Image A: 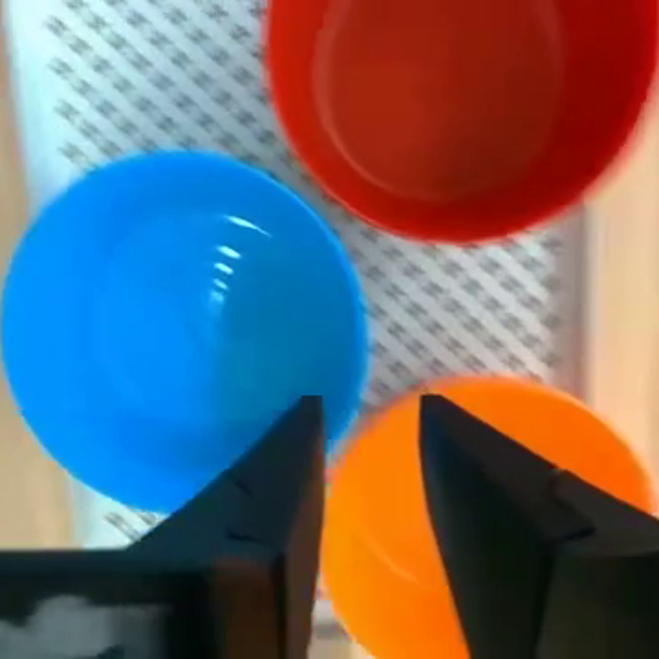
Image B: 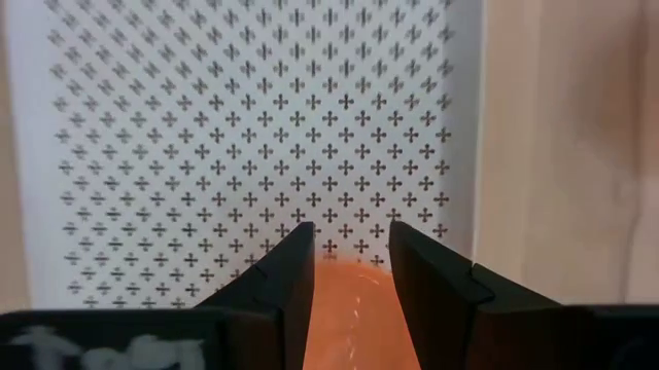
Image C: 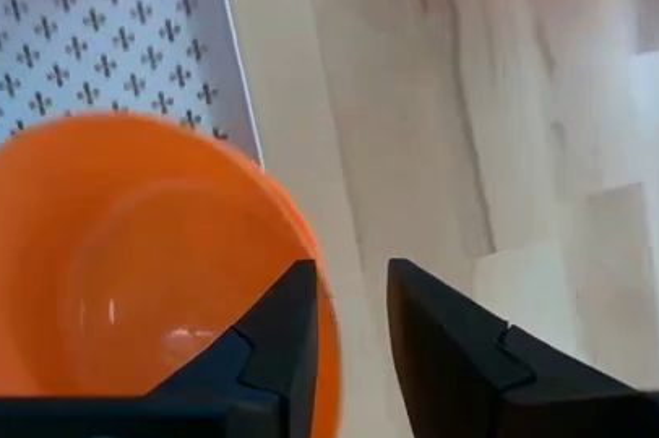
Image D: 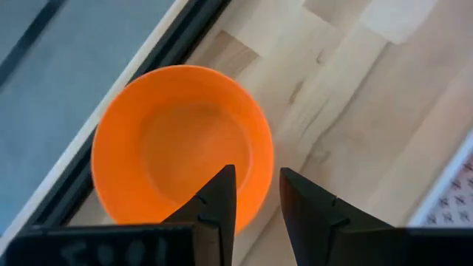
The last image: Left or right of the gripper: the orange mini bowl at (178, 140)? Going by the photo, left.
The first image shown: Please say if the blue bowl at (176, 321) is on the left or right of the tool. Left, that's it.
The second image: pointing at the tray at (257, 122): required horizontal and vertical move Jog 5 cm to the left and 3 cm up.
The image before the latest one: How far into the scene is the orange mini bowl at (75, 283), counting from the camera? Somewhere near 18 cm.
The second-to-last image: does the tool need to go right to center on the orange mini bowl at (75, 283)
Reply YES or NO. NO
